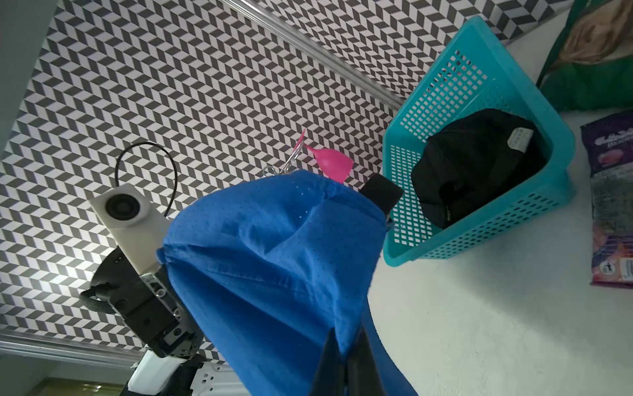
**For alignment with the black cap, what lateral step should the arm take?**
213 millimeters right.

**120 millimeters forward along the gripper axis — would that still leave it short of the black cap? Answer yes or no.**
Yes.

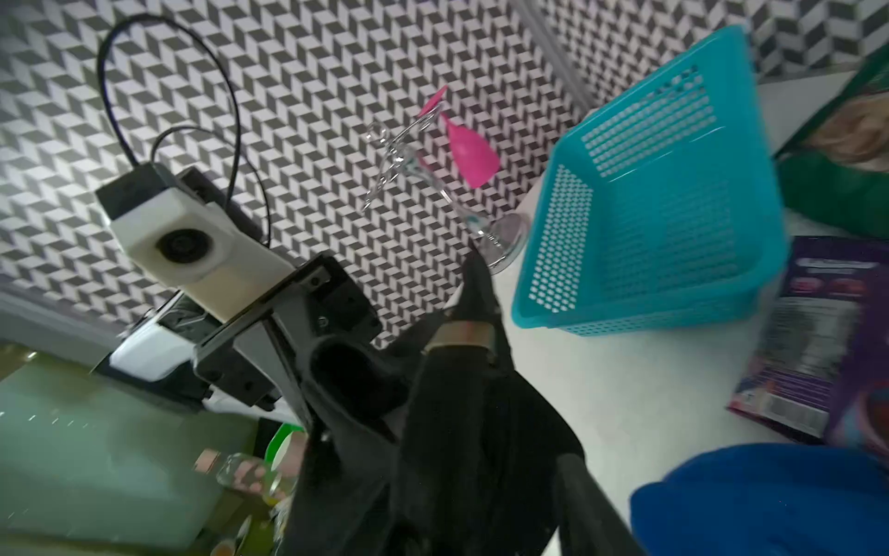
**For alignment with the purple packet @ (817, 337), what lateral step should the arm take?**
274 millimeters right.

**200 millimeters forward along the gripper axis — would that still leave it short of the purple packet @ (817, 337)? Answer yes or no.**
No.

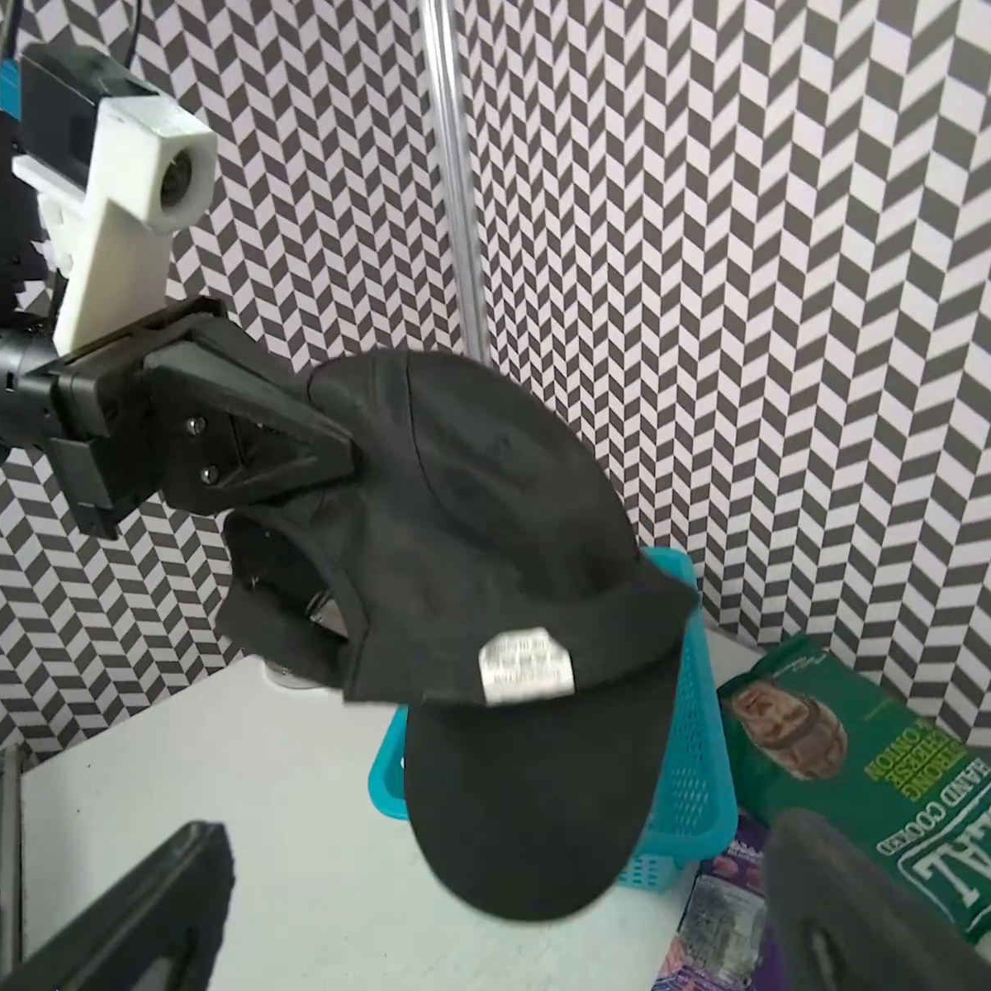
**For alignment with the black baseball cap @ (485, 531), what lateral step should the arm take?**
10 millimeters right.

**240 millimeters forward along the gripper axis — would that still leave it short of the black baseball cap @ (485, 531)? Answer yes or no.**
No.

